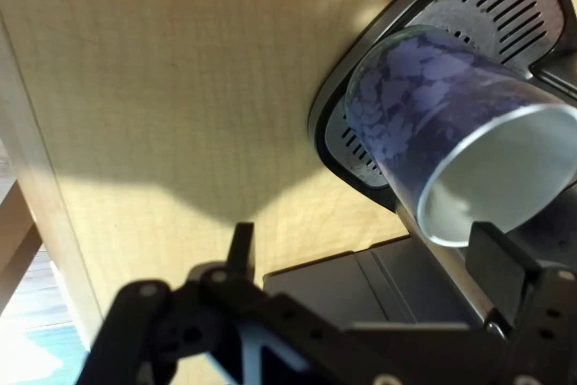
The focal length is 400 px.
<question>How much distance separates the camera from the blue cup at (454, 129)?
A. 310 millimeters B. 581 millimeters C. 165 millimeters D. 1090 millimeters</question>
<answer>C.</answer>
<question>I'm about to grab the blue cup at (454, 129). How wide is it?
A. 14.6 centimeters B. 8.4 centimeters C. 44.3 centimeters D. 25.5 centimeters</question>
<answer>B.</answer>
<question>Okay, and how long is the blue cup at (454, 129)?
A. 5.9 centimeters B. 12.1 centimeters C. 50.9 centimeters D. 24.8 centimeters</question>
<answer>B.</answer>
